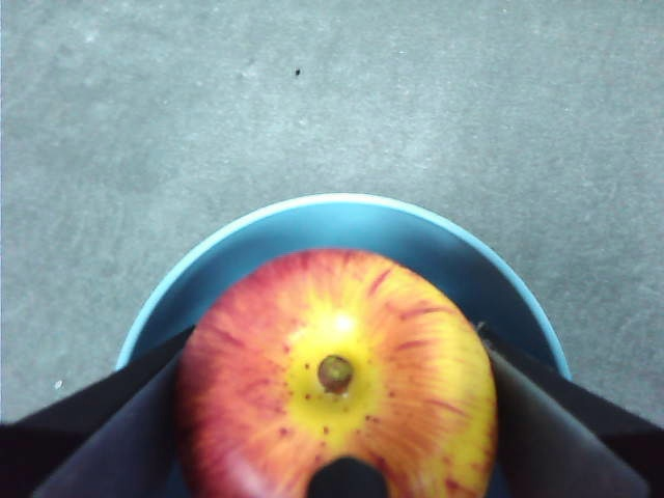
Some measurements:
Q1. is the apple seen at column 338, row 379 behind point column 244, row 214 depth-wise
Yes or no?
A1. no

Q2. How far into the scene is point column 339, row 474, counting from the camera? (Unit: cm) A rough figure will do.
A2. Its depth is about 7 cm.

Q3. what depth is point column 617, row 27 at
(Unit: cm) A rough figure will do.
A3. Estimated at 23 cm.

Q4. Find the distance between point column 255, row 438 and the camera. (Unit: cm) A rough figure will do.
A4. Approximately 8 cm.

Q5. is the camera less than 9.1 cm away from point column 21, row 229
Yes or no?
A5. no

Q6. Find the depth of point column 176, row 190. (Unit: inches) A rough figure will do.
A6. It's 8 in away.

